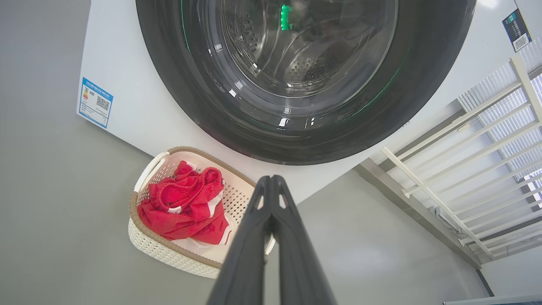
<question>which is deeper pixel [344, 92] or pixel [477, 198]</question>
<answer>pixel [477, 198]</answer>
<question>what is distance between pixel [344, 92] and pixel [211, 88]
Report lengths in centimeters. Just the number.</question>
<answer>24.3</answer>
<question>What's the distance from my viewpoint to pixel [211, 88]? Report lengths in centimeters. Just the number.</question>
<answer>36.9</answer>
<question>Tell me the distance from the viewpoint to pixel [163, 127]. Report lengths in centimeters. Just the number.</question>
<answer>46.1</answer>
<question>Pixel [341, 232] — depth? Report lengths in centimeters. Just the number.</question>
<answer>89.8</answer>
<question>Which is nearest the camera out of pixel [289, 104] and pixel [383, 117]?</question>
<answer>pixel [383, 117]</answer>
